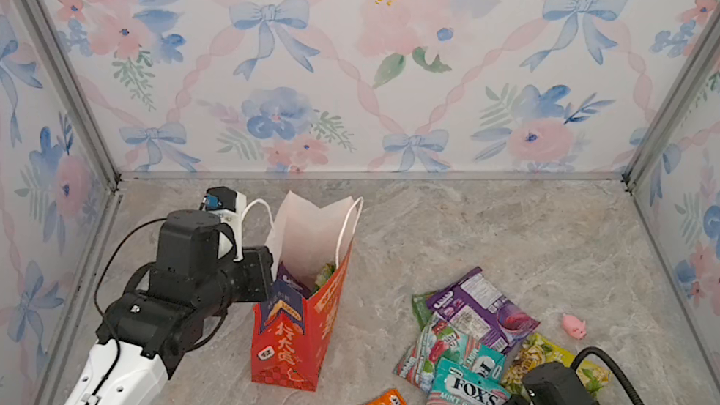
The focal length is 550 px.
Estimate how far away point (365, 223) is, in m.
1.15
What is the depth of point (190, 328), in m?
0.54
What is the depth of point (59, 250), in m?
1.07
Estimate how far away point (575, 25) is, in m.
0.99
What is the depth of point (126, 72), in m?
1.06
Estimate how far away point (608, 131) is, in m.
1.18
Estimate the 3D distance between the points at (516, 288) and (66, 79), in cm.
94.4
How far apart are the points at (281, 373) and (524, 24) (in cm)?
75.7
